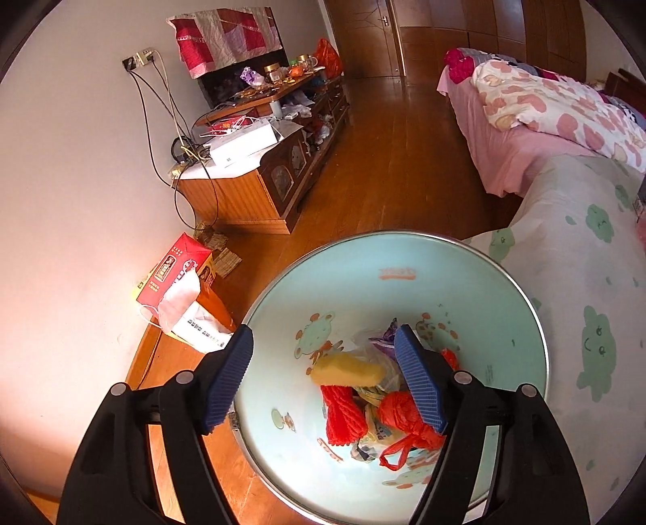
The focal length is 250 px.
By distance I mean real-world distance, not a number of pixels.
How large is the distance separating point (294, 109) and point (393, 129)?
0.89 m

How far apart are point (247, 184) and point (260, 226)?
0.26 meters

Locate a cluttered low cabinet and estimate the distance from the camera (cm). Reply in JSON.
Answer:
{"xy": [258, 161], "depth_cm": 79.8}

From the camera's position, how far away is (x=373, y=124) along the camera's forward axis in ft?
5.57

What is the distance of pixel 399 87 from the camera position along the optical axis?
2.35m

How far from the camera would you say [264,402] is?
0.558 ft

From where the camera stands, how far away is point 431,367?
0.257ft

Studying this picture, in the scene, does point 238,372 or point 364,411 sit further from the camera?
point 364,411

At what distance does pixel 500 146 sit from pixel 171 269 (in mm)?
1283

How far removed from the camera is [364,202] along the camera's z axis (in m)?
1.15

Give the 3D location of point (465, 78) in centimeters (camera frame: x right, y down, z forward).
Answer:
(85.7, -112.6, 99.9)

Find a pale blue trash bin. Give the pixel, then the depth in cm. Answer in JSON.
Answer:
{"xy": [464, 282], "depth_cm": 19.1}

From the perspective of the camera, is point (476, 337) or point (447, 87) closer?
point (476, 337)

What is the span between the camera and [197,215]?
1142mm

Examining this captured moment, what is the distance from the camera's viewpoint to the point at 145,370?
843mm

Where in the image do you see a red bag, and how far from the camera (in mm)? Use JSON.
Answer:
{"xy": [403, 416], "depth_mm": 207}

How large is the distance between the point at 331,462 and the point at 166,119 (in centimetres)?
131.4

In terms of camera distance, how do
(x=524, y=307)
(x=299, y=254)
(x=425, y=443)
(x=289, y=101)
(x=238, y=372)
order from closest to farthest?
(x=238, y=372)
(x=524, y=307)
(x=425, y=443)
(x=299, y=254)
(x=289, y=101)

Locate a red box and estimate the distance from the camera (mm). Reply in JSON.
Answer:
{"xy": [174, 275], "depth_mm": 798}

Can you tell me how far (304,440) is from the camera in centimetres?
19.1

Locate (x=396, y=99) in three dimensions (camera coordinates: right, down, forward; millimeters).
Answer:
(747, -1704, 2062)

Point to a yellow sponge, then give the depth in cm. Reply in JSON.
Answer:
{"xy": [347, 371], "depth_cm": 25.5}
